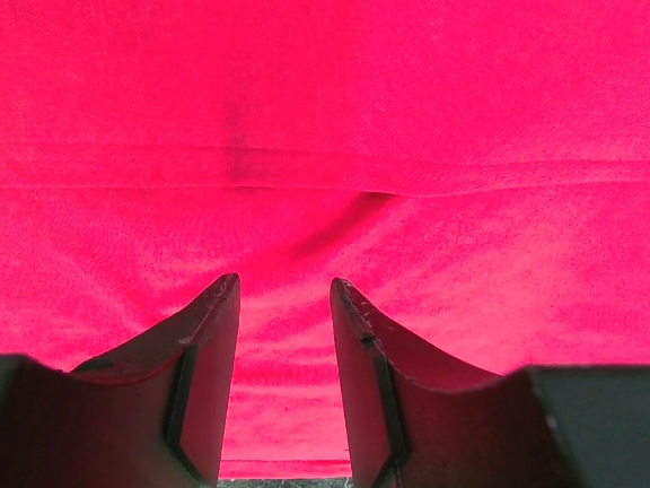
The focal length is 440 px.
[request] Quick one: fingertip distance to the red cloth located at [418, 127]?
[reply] 7.6 cm
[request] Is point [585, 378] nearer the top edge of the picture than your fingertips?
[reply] no
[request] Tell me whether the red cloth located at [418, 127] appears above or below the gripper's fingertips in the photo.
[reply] above
